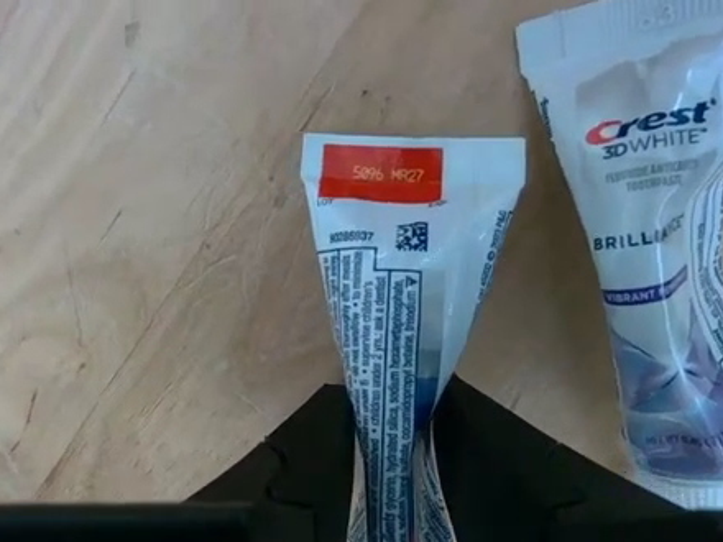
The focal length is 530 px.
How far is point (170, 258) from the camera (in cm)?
9.7
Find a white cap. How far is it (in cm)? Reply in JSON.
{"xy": [694, 495], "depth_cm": 9.4}
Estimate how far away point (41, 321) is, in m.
0.101
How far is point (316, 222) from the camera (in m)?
0.089
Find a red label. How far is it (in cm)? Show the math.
Pixel: (373, 173)
Endpoints: (323, 172), (441, 176)
Span in the image = sqrt((441 - 323)^2 + (176 - 172)^2) = 118 px
Real span: about 2.0 cm
Depth = focal length * real span / span in the image = 530 * 2.0 / 118 = 9.0 cm
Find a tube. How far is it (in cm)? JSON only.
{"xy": [413, 197], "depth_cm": 8.8}
